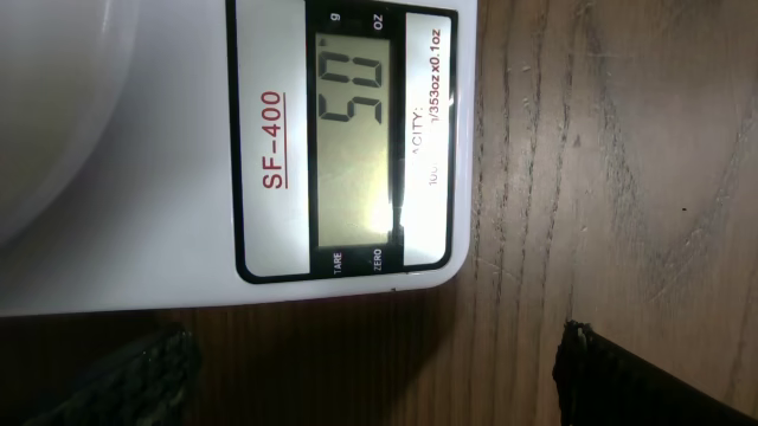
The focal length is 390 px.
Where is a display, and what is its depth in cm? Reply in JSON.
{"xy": [351, 57], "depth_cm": 9.3}
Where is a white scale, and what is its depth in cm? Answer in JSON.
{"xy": [269, 188], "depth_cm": 9.1}
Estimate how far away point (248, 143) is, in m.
0.089
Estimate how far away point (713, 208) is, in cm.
13.8
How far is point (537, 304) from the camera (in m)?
0.131
